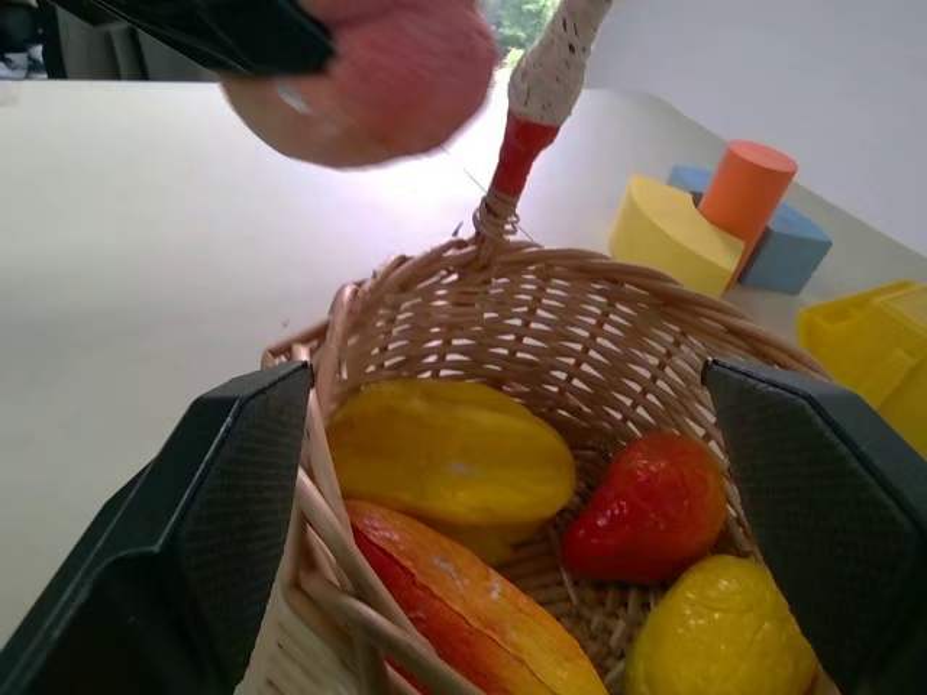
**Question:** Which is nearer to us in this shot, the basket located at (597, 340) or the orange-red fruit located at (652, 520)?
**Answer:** orange-red fruit

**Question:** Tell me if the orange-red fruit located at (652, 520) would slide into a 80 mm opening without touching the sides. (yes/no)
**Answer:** Yes

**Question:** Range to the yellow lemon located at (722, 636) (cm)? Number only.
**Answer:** 16.8

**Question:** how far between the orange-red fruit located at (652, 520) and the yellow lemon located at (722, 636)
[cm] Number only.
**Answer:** 4.1

